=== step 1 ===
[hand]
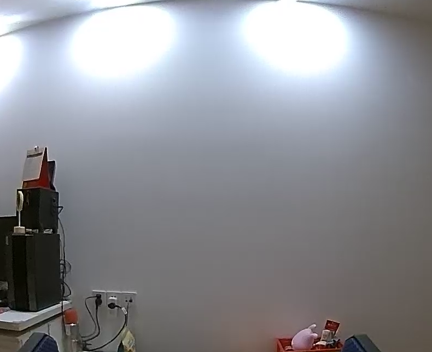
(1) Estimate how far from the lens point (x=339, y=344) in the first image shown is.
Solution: It's about 1.44 m away.
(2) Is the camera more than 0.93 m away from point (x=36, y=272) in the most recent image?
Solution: yes
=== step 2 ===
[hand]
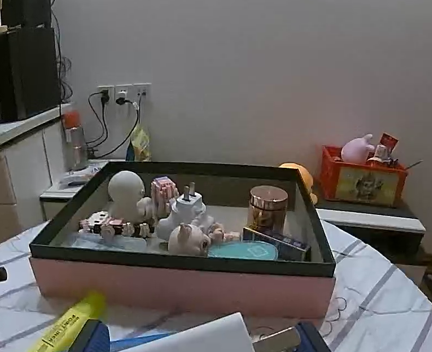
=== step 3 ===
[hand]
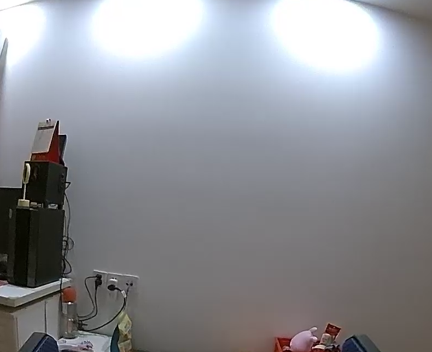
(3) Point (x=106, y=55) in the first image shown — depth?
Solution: About 1.90 m from the camera.
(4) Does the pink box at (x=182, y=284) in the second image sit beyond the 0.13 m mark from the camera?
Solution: yes
